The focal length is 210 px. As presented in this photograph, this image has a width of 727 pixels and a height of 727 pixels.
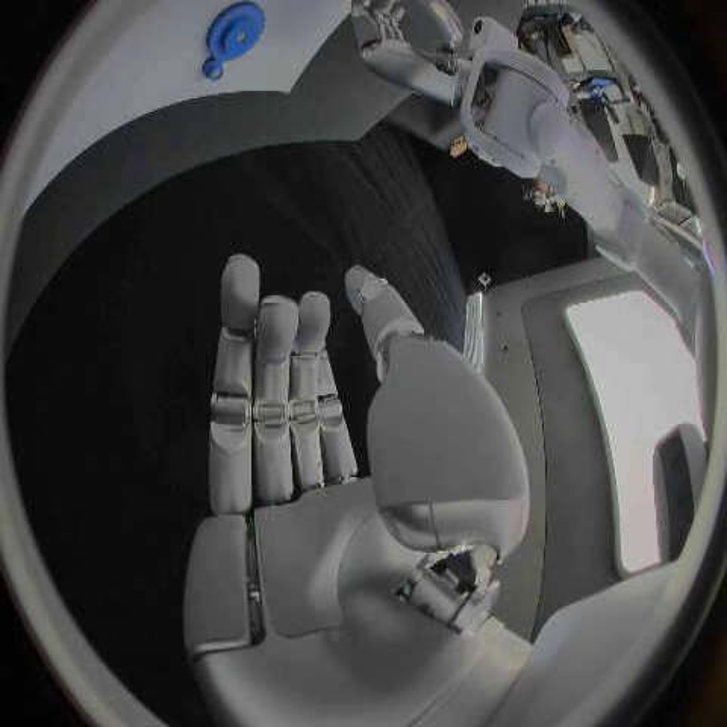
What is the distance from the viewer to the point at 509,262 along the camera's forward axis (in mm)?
2508

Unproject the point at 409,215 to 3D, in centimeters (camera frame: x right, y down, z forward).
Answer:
(42.8, -100.0, 153.6)

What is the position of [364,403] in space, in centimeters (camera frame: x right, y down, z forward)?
(2.3, 14.4, 90.4)

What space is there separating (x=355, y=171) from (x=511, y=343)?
6.876 feet

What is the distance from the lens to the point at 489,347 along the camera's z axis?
2.055m

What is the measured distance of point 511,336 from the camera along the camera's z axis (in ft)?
6.497

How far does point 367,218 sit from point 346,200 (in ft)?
0.563

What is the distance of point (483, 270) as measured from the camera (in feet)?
8.725

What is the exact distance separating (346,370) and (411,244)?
1.085 metres

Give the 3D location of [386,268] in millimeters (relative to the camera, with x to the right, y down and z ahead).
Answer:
(165, -449, 1163)

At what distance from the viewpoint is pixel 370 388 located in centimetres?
94.5

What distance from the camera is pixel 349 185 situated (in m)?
0.982

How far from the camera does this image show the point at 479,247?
98.86 inches

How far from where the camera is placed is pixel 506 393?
1621 millimetres

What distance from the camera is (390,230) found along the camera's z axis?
1248 millimetres

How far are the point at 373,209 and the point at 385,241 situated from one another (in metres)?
0.180
